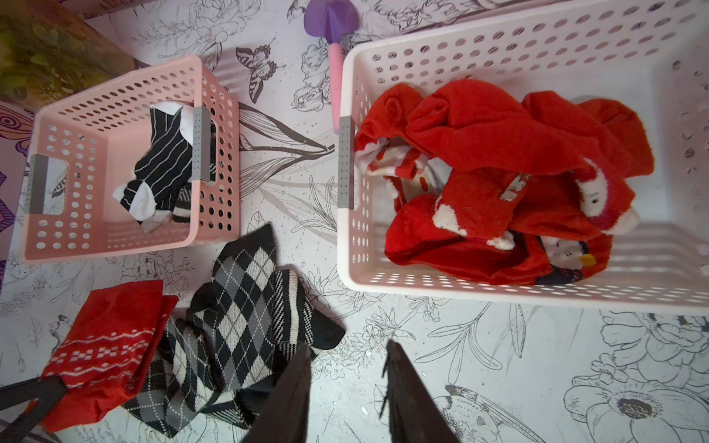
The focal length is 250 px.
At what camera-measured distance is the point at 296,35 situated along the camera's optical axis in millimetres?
356

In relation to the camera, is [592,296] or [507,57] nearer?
[592,296]

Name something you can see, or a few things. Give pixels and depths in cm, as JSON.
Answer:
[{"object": "counter", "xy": [499, 364], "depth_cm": 24.3}, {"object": "white basket", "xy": [499, 292], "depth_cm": 17.9}]

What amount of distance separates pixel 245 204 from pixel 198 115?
0.114 m

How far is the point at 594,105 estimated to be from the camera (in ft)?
0.760

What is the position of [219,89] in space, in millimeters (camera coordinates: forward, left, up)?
(324, 167, 155)

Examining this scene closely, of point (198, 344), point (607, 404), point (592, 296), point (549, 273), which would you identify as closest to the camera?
point (592, 296)

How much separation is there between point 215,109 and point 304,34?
6.29 inches

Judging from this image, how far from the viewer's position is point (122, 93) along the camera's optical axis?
34.0 centimetres

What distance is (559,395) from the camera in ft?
0.748

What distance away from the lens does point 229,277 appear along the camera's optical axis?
0.298 metres

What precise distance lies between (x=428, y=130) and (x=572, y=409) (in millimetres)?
267

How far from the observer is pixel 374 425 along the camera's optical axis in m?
0.267

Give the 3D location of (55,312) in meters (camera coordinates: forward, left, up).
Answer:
(0.419, 0.493, -0.151)

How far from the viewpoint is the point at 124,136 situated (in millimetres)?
419

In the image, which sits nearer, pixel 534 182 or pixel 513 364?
pixel 534 182

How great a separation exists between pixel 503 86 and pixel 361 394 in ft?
1.139

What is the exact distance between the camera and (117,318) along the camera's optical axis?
9.57 inches
